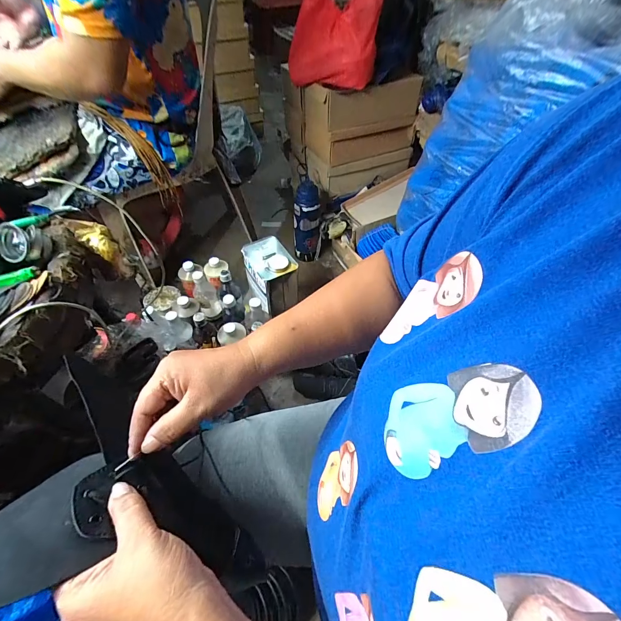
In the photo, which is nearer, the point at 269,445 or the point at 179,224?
the point at 269,445

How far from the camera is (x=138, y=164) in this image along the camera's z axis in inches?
30.08

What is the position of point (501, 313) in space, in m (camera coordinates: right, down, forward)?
(0.103, 0.002, 0.178)

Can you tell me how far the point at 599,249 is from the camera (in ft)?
0.51

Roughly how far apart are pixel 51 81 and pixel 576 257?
34.33 inches

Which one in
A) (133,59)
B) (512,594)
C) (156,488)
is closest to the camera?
(512,594)

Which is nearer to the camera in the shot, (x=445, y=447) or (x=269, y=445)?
(x=445, y=447)

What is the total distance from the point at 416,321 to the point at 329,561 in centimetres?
20.1

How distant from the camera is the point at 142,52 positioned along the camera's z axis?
655 mm

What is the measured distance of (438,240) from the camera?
27.0 centimetres

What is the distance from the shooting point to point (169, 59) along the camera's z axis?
0.69m

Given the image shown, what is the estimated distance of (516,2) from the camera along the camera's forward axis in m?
0.56

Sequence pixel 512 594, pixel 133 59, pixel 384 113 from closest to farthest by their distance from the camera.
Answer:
pixel 512 594 → pixel 133 59 → pixel 384 113

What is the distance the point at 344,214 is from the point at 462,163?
0.46 metres

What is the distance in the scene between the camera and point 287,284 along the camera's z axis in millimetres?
1153

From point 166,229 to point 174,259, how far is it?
118 millimetres

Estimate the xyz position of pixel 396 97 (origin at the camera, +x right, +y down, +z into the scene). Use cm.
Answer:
(26.0, -64.7, 100.1)

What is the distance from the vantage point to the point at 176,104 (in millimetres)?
761

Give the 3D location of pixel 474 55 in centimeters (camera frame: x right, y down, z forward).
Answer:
(33.0, -51.2, 66.2)

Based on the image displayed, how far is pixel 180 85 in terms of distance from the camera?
2.433ft

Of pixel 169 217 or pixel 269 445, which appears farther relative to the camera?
pixel 169 217

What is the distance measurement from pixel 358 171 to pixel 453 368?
1.04 metres

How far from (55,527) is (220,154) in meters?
0.94
